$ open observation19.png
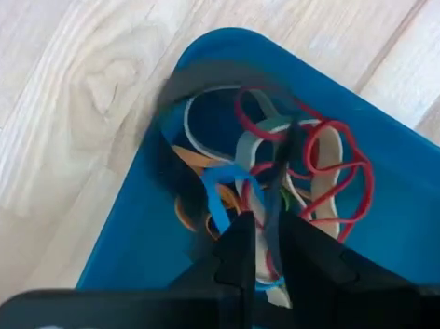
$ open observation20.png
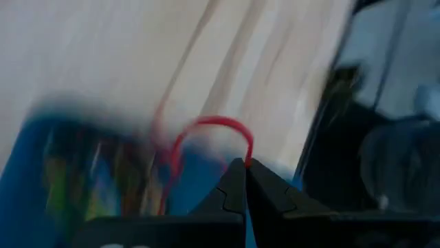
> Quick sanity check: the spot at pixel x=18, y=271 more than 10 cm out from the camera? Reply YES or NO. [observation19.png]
YES
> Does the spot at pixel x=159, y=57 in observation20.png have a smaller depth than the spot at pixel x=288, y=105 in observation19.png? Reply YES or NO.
NO
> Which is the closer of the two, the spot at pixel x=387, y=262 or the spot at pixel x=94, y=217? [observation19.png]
the spot at pixel x=94, y=217
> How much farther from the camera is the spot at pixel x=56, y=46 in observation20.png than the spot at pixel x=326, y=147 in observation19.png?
4.3 cm
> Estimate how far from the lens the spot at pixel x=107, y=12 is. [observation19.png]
14.5 cm
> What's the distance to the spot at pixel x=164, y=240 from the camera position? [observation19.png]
17.8 cm
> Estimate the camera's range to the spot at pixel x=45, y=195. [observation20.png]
18.8 cm
